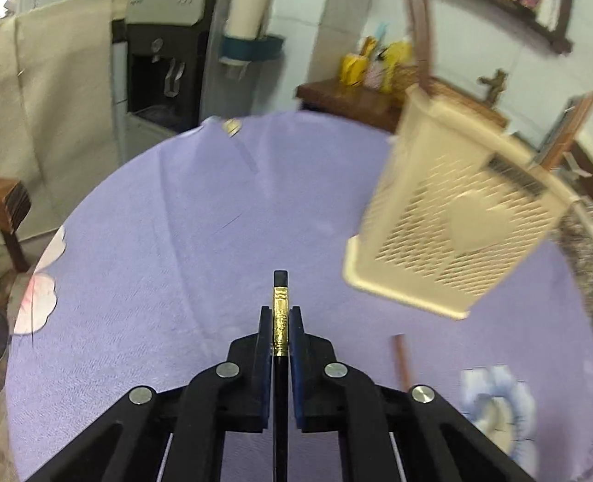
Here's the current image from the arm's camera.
(1) how far away is point (375, 29) from the camera in this shot
Tell me briefly.
Solution: Point (375, 29) is at a depth of 84.0 cm.
(2) Along the viewing direction, how far away is point (216, 85)? Tell me briefly.
Solution: The scene depth at point (216, 85) is 64.1 cm.
(3) Is point (307, 44) nearer to the point the photo was taken from than point (132, 337)? (yes/no)
Solution: no
(4) closer to camera: point (295, 99) or point (478, 401)? Answer in a sentence.
Solution: Of point (295, 99) and point (478, 401), the camera is closer to point (478, 401).
(5) What depth does the camera see point (118, 320) at? Tell me briefly.
Solution: The distance from the camera to point (118, 320) is 16.2 cm.
(6) What distance separates point (375, 29) from point (216, 85)? Tell me briefly.
Solution: Point (375, 29) and point (216, 85) sit about 69.2 cm from each other.
